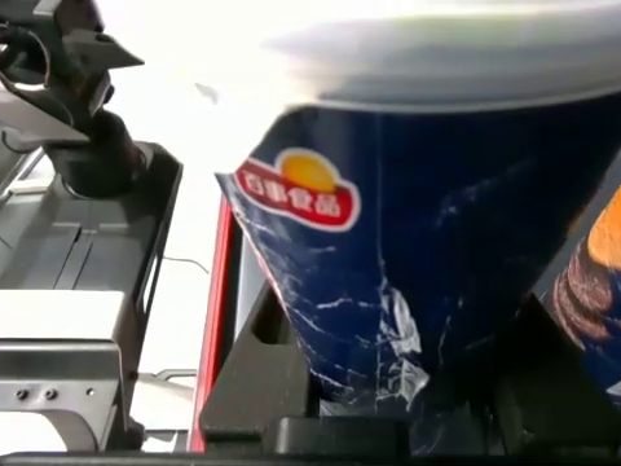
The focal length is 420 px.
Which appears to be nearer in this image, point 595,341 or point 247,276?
point 595,341

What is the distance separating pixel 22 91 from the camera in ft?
1.271

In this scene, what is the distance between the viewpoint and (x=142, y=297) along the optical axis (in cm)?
46.0

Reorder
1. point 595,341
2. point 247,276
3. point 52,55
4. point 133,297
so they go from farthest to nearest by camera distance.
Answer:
point 133,297 → point 52,55 → point 247,276 → point 595,341

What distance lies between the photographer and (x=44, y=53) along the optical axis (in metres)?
0.366

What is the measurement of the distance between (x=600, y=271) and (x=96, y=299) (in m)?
0.435

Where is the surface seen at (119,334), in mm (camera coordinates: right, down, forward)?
(-181, 97, 423)

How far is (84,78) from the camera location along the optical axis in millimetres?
407

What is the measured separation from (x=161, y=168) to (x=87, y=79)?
13.9 centimetres

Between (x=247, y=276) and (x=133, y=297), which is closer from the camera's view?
(x=247, y=276)

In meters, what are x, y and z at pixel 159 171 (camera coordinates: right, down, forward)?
(-0.181, -0.074, 0.531)

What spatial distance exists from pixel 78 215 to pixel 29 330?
0.440 ft

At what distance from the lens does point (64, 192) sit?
0.513m

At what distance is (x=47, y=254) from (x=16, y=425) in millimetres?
168

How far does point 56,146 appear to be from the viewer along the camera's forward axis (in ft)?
1.494

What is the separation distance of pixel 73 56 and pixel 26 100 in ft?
0.263

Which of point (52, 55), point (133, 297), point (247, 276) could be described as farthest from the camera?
point (133, 297)

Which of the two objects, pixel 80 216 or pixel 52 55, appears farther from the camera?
pixel 80 216

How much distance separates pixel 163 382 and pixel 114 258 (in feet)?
1.924

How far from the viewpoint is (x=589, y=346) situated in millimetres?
174

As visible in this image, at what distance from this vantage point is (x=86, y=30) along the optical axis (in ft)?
1.176

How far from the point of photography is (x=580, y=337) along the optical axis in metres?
0.177

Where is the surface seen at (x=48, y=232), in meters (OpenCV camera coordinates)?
(-0.285, -0.001, 0.491)
